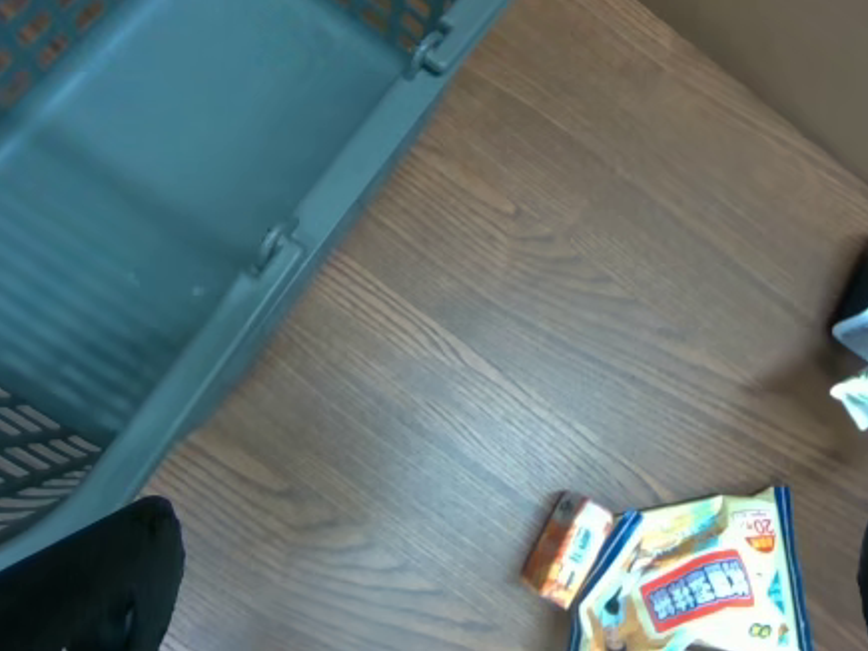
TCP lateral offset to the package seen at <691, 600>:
134 mm to the right
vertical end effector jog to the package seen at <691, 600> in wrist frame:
335 mm down
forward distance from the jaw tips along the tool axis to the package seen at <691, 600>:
264 mm
